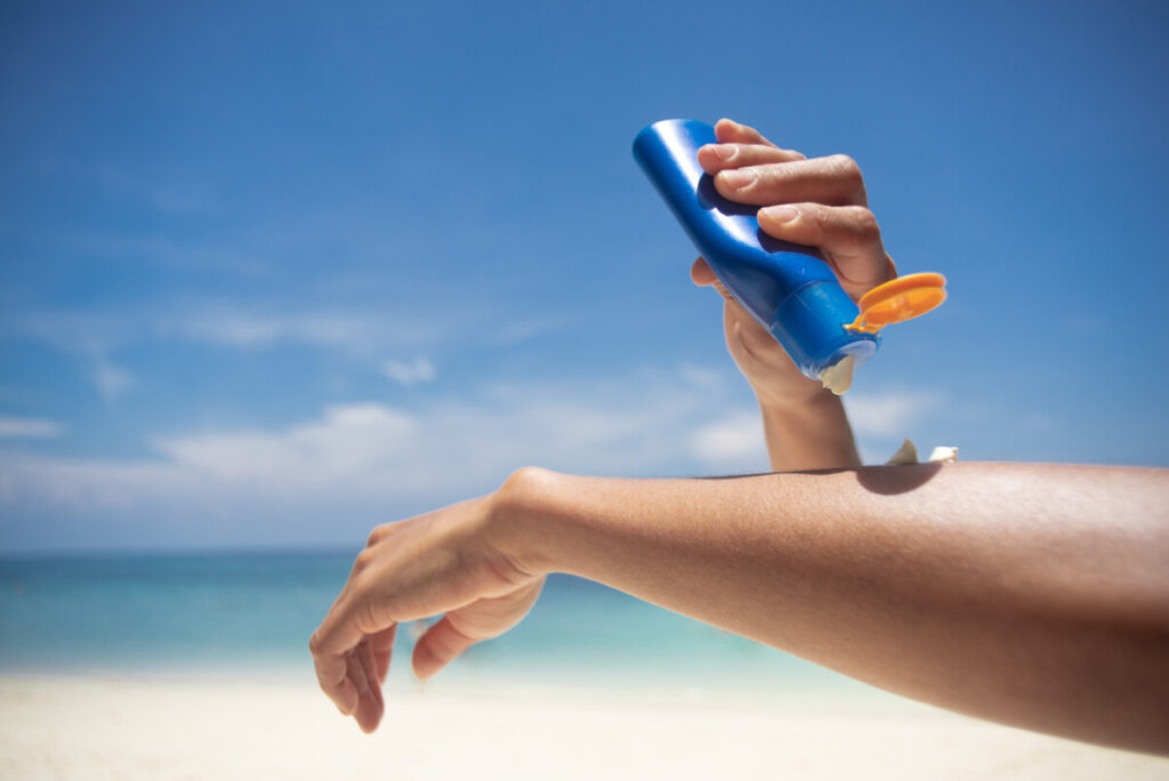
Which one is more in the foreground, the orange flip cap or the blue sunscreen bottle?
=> the orange flip cap
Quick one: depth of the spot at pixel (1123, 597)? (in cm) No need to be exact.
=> about 23 cm
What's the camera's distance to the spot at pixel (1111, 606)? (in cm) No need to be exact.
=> about 24 cm
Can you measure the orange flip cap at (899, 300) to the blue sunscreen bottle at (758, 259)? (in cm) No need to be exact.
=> about 8 cm
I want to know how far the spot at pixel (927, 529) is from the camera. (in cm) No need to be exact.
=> about 26 cm
